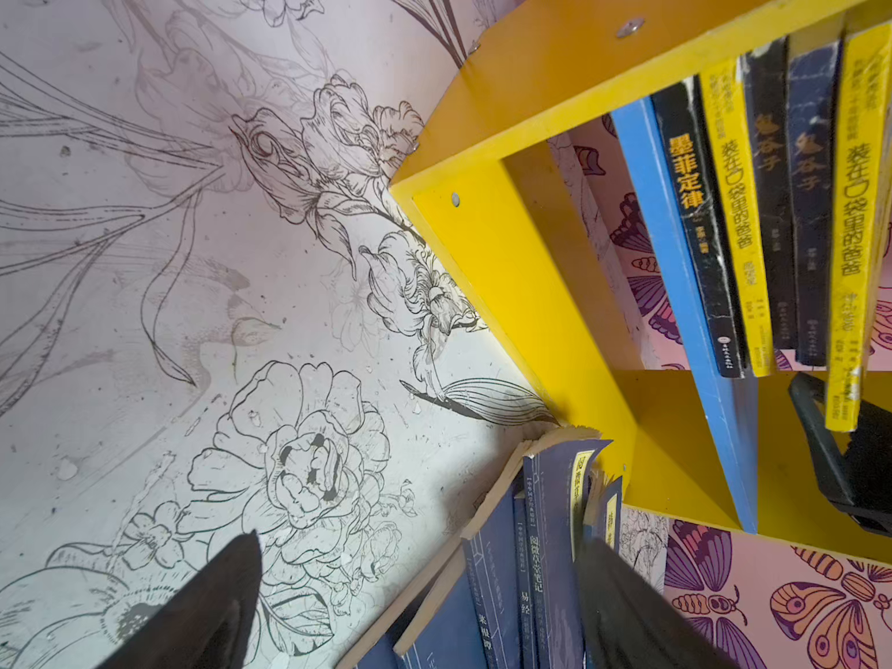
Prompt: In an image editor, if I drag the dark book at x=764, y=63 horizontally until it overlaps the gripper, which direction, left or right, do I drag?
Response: Left.

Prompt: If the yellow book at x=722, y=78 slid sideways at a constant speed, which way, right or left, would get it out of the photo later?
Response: Left.

